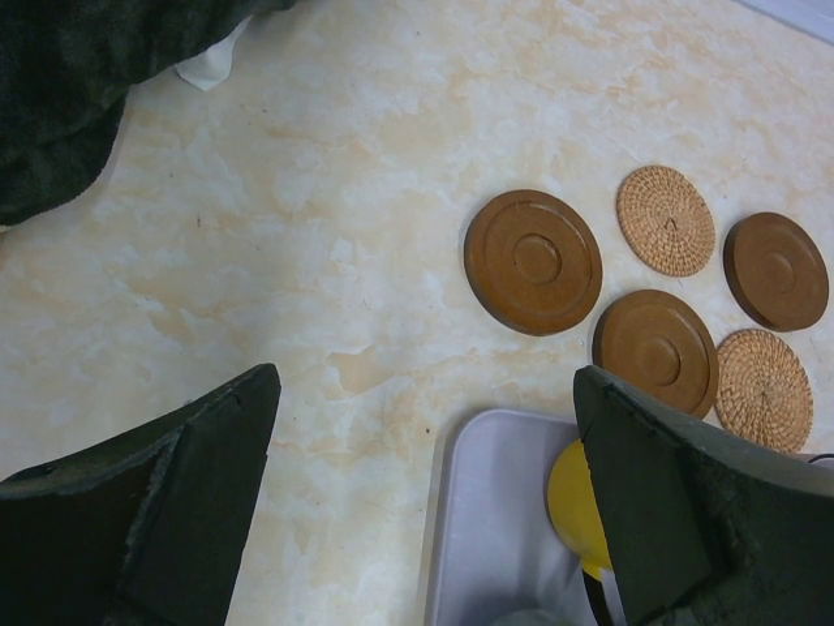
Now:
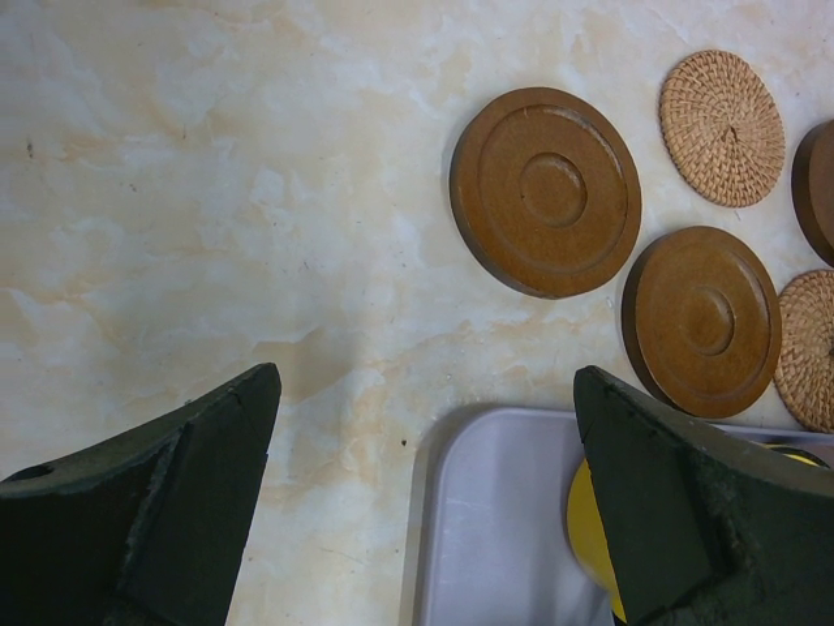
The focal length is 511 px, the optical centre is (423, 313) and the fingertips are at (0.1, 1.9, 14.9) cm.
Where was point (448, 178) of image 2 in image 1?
[463, 248]
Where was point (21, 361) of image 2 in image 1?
[182, 353]
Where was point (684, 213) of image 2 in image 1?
[638, 279]
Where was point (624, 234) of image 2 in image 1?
[589, 291]
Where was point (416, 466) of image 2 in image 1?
[436, 448]
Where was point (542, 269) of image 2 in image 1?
[529, 313]
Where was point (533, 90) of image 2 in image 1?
[522, 191]
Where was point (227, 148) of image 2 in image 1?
[317, 224]
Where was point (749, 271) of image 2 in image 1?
[691, 325]
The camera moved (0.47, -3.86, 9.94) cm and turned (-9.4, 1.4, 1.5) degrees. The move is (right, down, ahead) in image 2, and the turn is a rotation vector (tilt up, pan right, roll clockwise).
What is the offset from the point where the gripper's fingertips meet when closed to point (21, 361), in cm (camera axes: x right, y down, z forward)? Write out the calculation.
Match in image 1: (182, 353)
Lens distortion: small
Corrected for the turn = (182, 353) rotated by (9.4, -1.4, -1.5) degrees = (167, 276)
Shift in x = 167 - 21 = 146 px
Pixels from centre = 167 - 423 = -256 px
Depth = (focal length × move right - pixels from centre × move ahead) / shift = (511 × 0.47 - (-256) × 9.94) / 146 = (240.17 - (-2544.64)) / 146 = 2784.81 / 146 = 19.1 cm
Right of the camera ≈ -15.3 cm
Down from the camera ≈ 1.8 cm
Offset = (right, down, depth) - fingertips = (-15.3, 1.8, 19.1) - (0.1, 1.9, 14.9) = (-15.4, -0.1, 4.2) cm
If I closed now, would that point be between the fingertips? no
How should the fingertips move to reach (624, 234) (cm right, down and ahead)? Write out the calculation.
Match in image 1: (589, 291)
Lens distortion: small
Corrected for the turn = (589, 291) rotated by (9.4, -1.4, -1.5) degrees = (577, 202)
Shift in x = 577 - 624 = -47 px
Pixels from centre = 577 - 423 = 154 px
Depth = (focal length × move right - pixels from centre × move ahead) / shift = (511 × 0.47 - 154 × 9.94) / (-47) = (240.17 - 1530.76) / (-47) = -1290.59 / (-47) = 27.5 cm
Right of the camera = (x - centre x) × depth / focal length = (624 - 423) × 27.5 / 511 = 10.8 cm
Down from the camera = (y - centre y) × depth / focal length = (234 - 313) × 27.5 / 511 = -4.3 cm
Offset = (right, down, depth) - fingertips = (10.8, -4.3, 27.5) - (0.1, 1.9, 14.9) = (10.7, -6.2, 12.6) cm
If I closed now, would that point be between the fingertips? no
